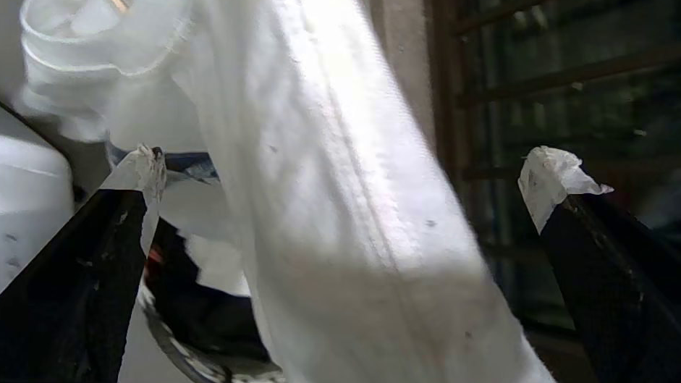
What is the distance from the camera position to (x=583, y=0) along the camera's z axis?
65.5 cm

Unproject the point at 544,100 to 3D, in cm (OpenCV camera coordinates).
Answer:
(30.5, -13.7, 71.7)

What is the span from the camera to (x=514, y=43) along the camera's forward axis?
747mm

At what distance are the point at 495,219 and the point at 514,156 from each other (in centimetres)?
10.6

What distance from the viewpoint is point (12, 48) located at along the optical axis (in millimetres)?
666

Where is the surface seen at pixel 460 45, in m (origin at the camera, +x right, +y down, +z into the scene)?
(0.202, -0.247, 0.798)

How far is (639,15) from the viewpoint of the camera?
59.9cm

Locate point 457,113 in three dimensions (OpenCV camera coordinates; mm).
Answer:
(195, -132, 795)

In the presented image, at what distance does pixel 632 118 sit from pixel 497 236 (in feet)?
0.85

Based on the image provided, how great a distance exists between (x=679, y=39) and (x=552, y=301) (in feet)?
1.34

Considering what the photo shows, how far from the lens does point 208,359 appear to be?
537 mm

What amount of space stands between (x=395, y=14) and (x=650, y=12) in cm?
36.0

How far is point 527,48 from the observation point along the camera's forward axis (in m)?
0.73

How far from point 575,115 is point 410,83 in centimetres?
25.3

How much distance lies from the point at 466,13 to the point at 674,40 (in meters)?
0.32

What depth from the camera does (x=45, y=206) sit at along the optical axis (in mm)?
537

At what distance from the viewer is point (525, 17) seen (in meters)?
0.73

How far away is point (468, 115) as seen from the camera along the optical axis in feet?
2.58
